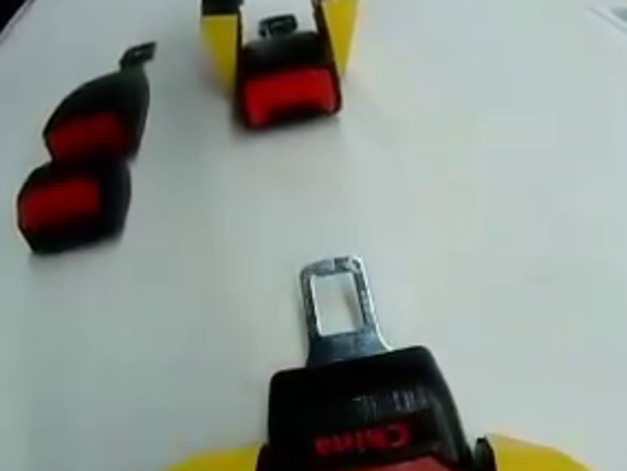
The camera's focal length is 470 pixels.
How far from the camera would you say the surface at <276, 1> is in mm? approx. 368 mm
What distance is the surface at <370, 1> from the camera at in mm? approx. 341 mm
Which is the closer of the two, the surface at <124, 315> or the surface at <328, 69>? the surface at <124, 315>
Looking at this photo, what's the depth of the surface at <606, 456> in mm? approx. 108 mm
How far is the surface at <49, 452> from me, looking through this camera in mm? approx. 135 mm
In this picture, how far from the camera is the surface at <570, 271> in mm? approx. 153 mm
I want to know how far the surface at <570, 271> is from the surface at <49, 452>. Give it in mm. approx. 202 mm
